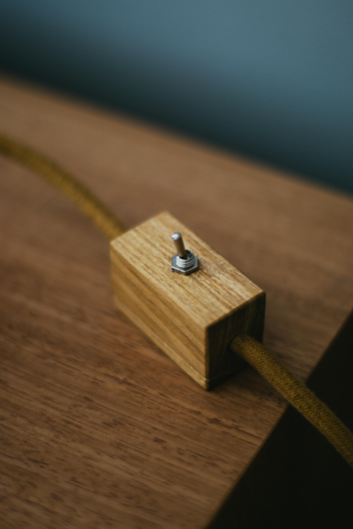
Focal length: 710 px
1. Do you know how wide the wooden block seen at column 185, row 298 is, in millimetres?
~33 millimetres
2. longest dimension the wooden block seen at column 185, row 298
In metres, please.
~0.05 metres
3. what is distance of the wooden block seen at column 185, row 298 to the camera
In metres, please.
~0.21 metres
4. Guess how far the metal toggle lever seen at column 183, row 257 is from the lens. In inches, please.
~8 inches
